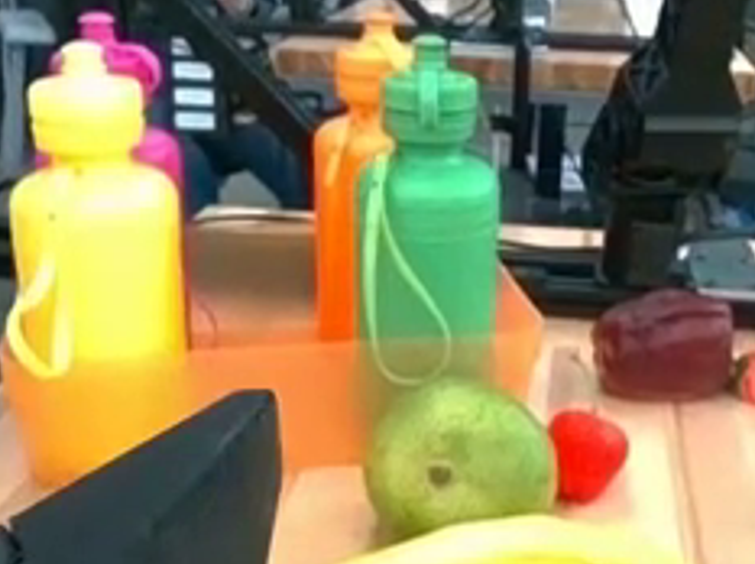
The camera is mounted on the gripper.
If tape were laid horizontally from the left edge of the picture, which would it reach only using more tape, the green pear-like fruit at (x=461, y=468) or the strawberry at (x=591, y=445)?
a. the green pear-like fruit b. the strawberry
b.

If a scanner bar swept this photo starting at its right side, which would it pass over sooner, the strawberry at (x=591, y=445) or the green pear-like fruit at (x=461, y=468)?
a. the strawberry b. the green pear-like fruit
a.

